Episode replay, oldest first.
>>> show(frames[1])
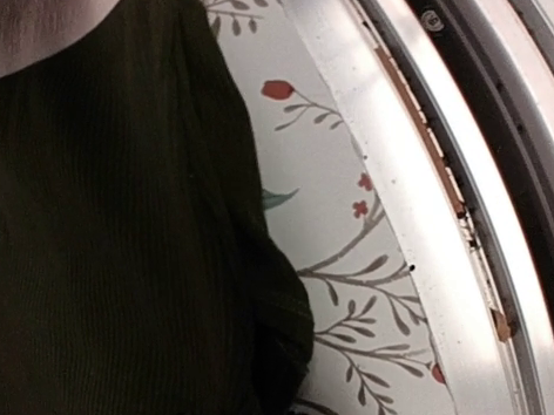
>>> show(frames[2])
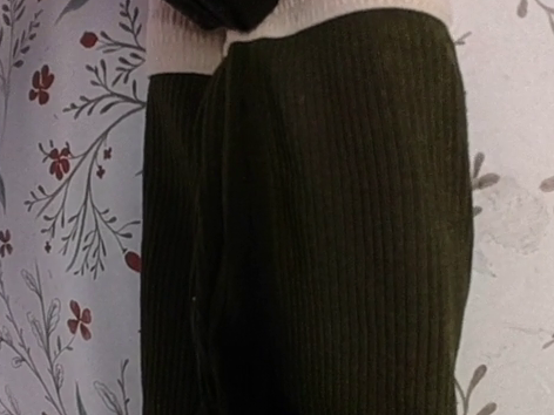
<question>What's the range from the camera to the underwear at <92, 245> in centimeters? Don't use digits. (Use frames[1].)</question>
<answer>Ten centimetres.</answer>
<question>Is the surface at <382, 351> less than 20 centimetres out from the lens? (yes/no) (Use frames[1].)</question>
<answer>Yes.</answer>
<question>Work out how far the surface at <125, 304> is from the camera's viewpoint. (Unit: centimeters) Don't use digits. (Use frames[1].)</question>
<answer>Ten centimetres.</answer>
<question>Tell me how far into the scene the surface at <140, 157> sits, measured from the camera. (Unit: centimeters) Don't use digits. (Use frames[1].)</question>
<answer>Ten centimetres.</answer>
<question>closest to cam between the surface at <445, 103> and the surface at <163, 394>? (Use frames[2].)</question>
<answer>The surface at <445, 103>.</answer>
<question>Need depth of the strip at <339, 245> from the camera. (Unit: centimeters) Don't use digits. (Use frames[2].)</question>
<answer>Eight centimetres.</answer>
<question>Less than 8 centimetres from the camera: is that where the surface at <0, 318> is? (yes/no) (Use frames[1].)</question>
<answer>No.</answer>
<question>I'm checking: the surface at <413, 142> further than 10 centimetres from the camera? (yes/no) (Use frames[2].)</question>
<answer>No.</answer>
